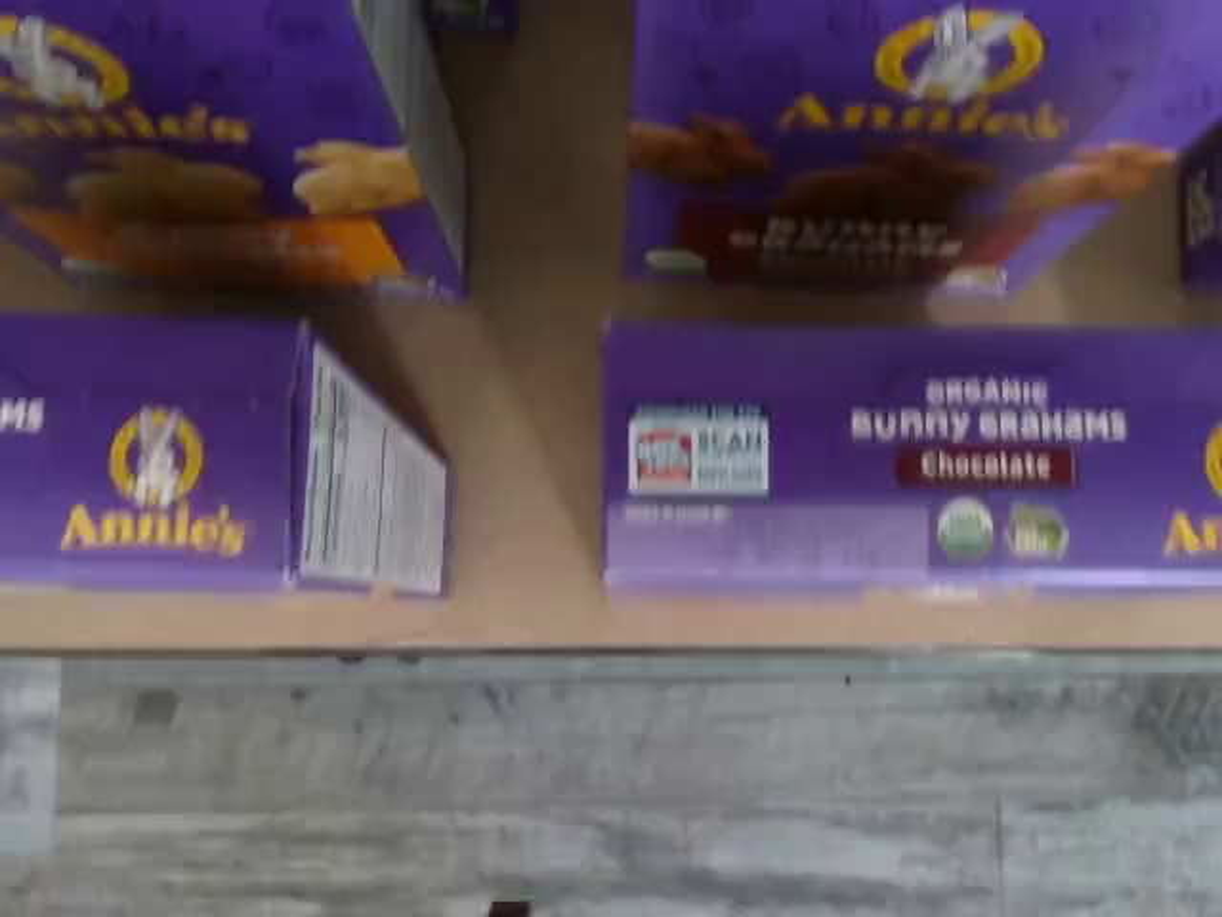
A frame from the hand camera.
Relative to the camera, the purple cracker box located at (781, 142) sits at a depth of 29 cm.
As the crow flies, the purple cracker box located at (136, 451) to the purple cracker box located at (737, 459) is 10 cm.
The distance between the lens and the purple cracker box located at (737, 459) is 20 cm.
